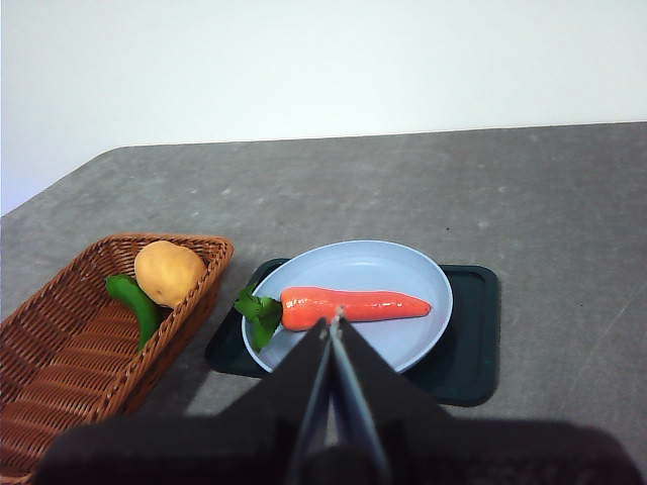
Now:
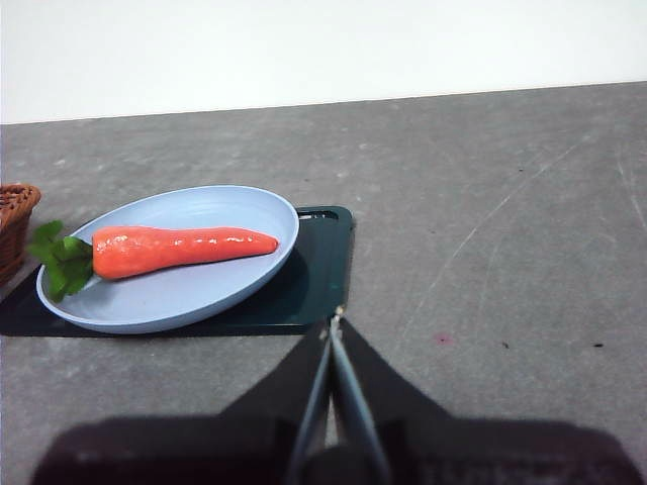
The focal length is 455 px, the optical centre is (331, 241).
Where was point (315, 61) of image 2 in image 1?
[452, 91]
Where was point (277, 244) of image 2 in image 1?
[430, 308]
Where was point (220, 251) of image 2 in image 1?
[383, 314]
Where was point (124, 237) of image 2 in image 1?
[306, 299]
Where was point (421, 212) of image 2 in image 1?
[567, 279]
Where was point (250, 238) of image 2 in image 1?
[407, 303]
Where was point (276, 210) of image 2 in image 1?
[426, 271]
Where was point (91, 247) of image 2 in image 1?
[280, 304]
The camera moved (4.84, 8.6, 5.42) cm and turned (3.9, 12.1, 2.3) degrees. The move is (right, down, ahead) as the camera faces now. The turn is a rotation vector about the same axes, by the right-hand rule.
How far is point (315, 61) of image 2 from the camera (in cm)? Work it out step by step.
In image 1: (452, 91)
Lens distortion: small
With the camera's turn undone = (452, 91) rotated by (-3.9, -12.1, -2.3) degrees = (347, 126)
Parallax in y = 126 - 61 = 65 px
Pixels from centre = 126 - 241 = -115 px
Depth = (focal length * move down - pixels from centre * move ahead) / parallax = (455 * 8.6 - (-115) * 5.42) / 65 = (3913 - (-623.3)) / 65 = 4536.3 / 65 = 69.8 cm
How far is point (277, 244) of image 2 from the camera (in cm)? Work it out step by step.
In image 1: (430, 308)
Lens distortion: small
With the camera's turn undone = (430, 308) rotated by (-3.9, -12.1, -2.3) degrees = (336, 336)
Parallax in y = 336 - 244 = 92 px
Pixels from centre = 336 - 241 = 95 px
Depth = (focal length * move down - pixels from centre * move ahead) / parallax = (455 * 8.6 - 95 * 5.42) / 92 = (3913 - 514.9) / 92 = 3398.1 / 92 = 36.9 cm
